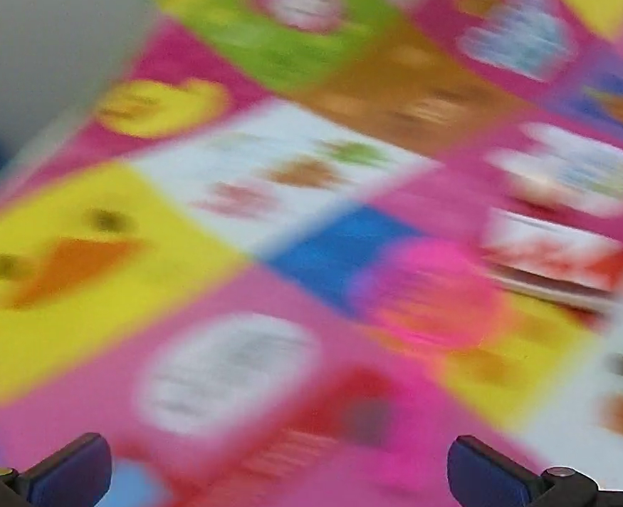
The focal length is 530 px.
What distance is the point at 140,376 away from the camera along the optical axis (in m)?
0.274

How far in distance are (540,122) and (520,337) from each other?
329 millimetres

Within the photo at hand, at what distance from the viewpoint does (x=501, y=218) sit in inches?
14.34

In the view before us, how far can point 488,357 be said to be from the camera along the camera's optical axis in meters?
0.264

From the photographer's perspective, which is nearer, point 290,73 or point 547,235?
point 547,235

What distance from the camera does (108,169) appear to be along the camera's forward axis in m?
0.464

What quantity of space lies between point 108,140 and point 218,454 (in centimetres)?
40.1

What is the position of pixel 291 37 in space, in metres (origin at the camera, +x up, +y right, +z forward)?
(0.262, -0.021, 0.608)

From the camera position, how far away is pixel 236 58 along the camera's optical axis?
604 mm

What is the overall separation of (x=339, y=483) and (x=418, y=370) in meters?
0.074

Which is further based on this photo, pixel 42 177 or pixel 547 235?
pixel 42 177

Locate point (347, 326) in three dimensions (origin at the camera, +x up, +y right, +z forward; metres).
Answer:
(-0.040, 0.020, 0.291)

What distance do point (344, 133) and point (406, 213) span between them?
6.14 inches

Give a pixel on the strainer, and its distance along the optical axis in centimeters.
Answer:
(433,282), 31.3 centimeters

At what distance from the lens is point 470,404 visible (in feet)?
0.790

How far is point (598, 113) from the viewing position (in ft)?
1.751

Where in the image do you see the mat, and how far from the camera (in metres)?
(205, 197), 0.424 metres

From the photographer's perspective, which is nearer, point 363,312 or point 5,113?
point 363,312

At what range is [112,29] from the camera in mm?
1166
